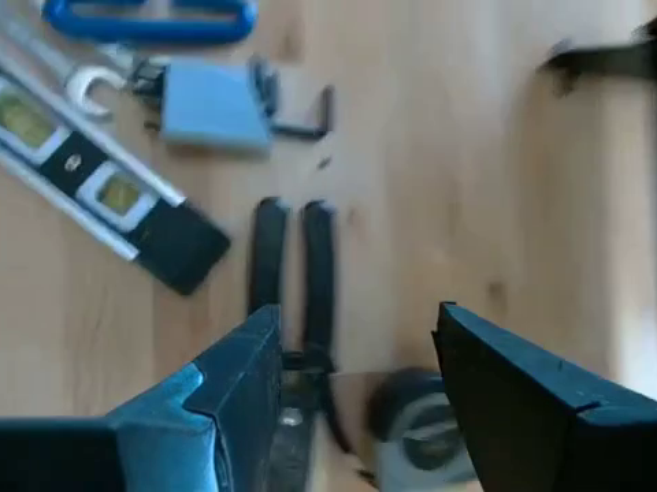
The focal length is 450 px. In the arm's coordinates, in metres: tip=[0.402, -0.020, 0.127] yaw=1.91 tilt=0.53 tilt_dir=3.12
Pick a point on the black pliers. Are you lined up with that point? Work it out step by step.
Black pliers: at (318, 278)
Spot straight below the gripper: (289, 314)
Offset right in the picture ≈ 0.014 m
Offset up in the picture ≈ 0.019 m
Picture right, in the arm's axes = (cos(yaw), sin(yaw)) = (cos(1.91), sin(1.91)) = (-0.333, 0.943)
Picture up, in the arm's axes = (-sin(yaw), cos(yaw)) = (-0.943, -0.333)
Move = offset right × picture right + offset up × picture up = 0.014 × (-0.333, 0.943) + 0.019 × (-0.943, -0.333) = (-0.023, 0.007) m
Target = tip + move = (0.402, -0.020) + (-0.023, 0.007) = (0.379, -0.013) m
Distance to move = √((-0.023)² + 0.007²) = 0.024 m
Lined up (within 0.02 m)? 0.024 ≥ 0.02, so no
